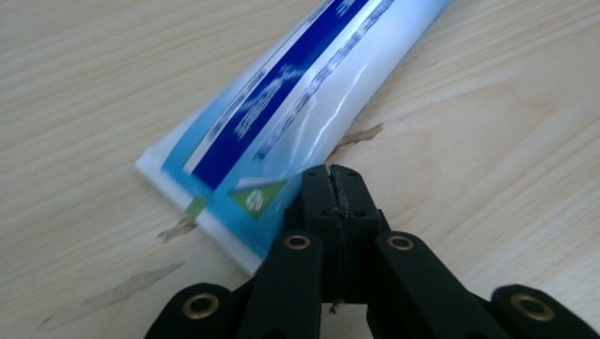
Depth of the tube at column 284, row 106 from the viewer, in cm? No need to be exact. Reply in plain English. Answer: Relative to the camera, the tube at column 284, row 106 sits at a depth of 12cm.
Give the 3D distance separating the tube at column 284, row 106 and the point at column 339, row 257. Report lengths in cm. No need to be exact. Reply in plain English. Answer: The tube at column 284, row 106 and the point at column 339, row 257 sit about 7cm from each other.
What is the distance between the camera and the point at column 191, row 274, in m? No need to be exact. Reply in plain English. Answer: Along the camera's viewing axis, the point at column 191, row 274 is 0.11m out.
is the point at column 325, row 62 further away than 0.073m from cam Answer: Yes.
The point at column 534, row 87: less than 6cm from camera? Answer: No.
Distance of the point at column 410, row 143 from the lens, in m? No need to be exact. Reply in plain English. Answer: Looking through the camera, the point at column 410, row 143 is about 0.12m away.
